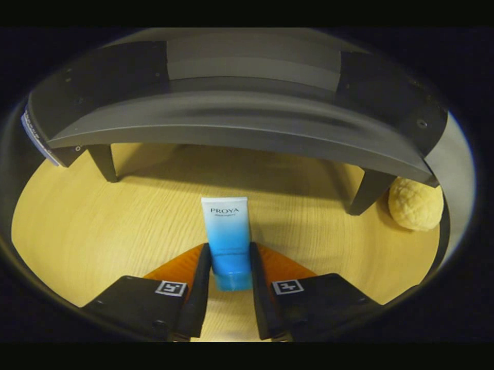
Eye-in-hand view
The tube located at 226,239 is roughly 3.4 centimetres across.
